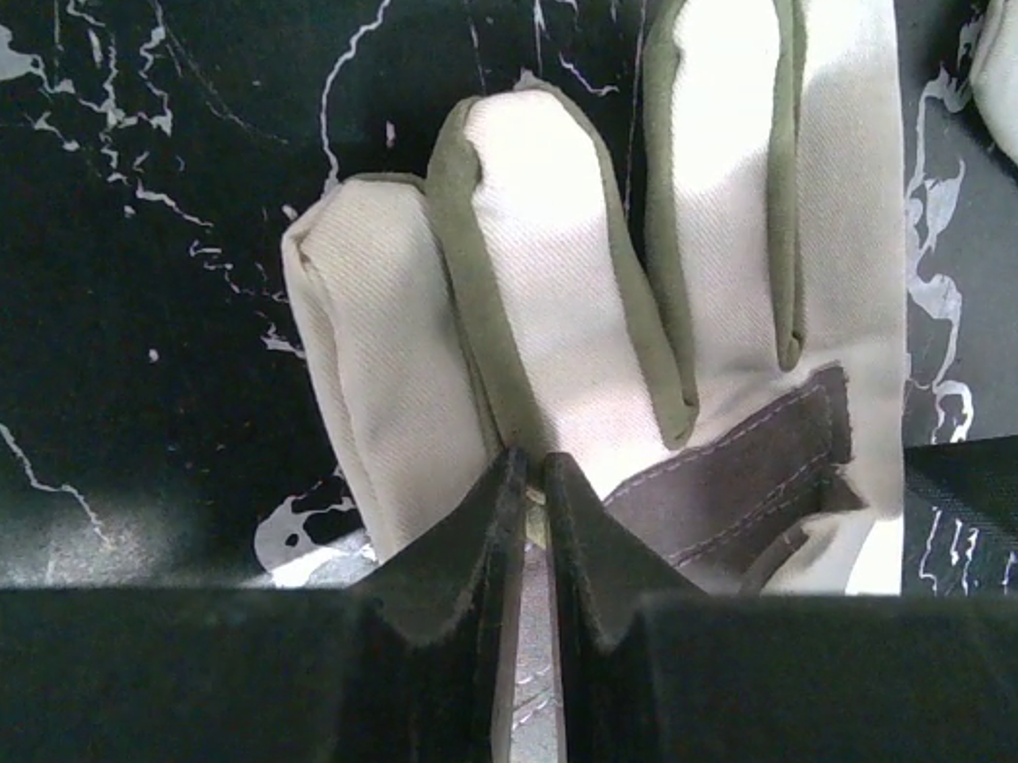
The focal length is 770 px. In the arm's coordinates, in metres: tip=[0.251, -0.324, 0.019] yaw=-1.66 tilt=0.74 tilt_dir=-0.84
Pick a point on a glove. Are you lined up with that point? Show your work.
Glove: at (480, 311)
Spot straight below the gripper: (514, 452)
Error right in the picture ≈ -0.014 m
Error up in the picture ≈ 0.036 m
Picture right, in the arm's axes = (cos(yaw), sin(yaw)) = (cos(-1.66), sin(-1.66)) = (-0.089, -0.996)
Picture up, in the arm's axes = (-sin(yaw), cos(yaw)) = (0.996, -0.089)
Move = error right × picture right + error up × picture up = -0.014 × (-0.089, -0.996) + 0.036 × (0.996, -0.089) = (0.037, 0.011) m
Target = tip + move = (0.251, -0.324) + (0.037, 0.011) = (0.288, -0.313) m
Length of the move = √(0.037² + 0.011²) = 0.039 m
Lined up (within 0.02 m)? 0.039 ≥ 0.02, so no
